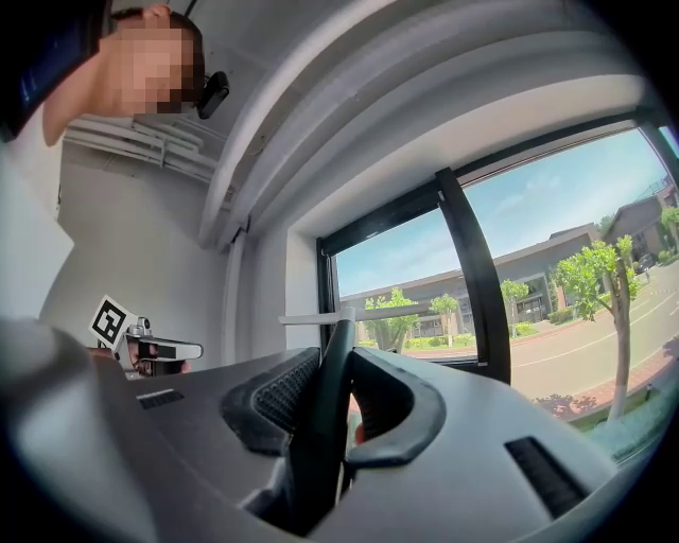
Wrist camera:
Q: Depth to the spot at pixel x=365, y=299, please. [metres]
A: 1.014 m
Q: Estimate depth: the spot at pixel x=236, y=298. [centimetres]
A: 125.0 cm
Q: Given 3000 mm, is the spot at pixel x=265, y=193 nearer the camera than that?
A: Yes
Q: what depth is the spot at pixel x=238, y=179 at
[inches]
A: 64.5 in
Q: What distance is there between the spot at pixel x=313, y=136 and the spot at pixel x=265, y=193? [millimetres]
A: 598 mm
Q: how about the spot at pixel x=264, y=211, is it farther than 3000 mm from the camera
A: No
